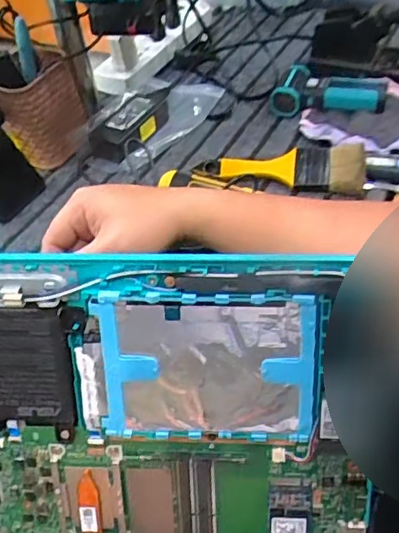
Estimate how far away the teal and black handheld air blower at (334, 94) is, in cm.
69.0
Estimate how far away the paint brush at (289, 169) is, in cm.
61.1
